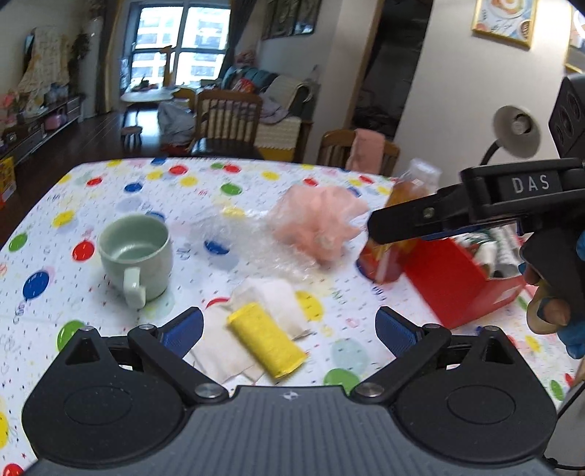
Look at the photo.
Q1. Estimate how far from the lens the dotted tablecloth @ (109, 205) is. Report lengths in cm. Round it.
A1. Approximately 41 cm.

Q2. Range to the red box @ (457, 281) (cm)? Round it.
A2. Approximately 33 cm.

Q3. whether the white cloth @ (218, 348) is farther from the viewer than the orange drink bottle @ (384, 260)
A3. No.

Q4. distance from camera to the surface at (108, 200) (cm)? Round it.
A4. Approximately 42 cm.

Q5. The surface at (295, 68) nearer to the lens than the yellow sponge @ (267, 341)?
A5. No.

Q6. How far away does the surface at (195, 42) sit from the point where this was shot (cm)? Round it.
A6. Approximately 343 cm.

